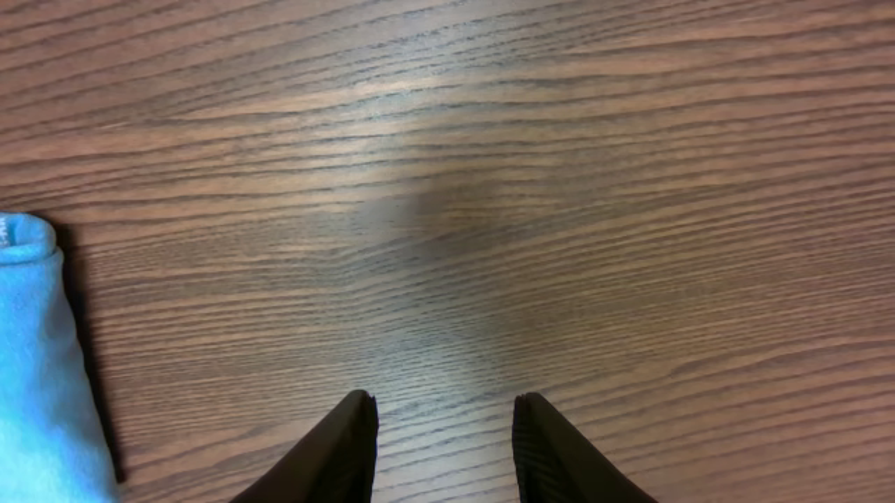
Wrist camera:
gripper tip distance to the blue cloth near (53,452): 0.228 meters
